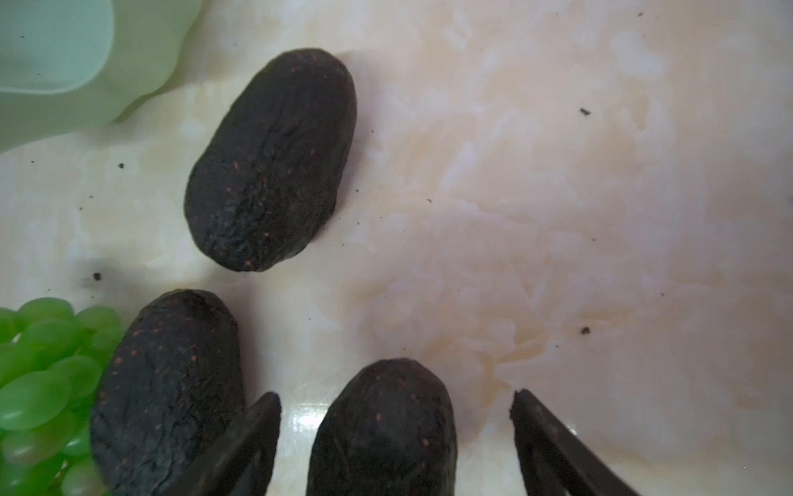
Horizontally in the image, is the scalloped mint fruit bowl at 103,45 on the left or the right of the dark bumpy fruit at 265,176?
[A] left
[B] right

[A]

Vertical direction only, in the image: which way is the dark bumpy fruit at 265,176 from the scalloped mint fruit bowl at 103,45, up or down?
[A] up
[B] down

[B]

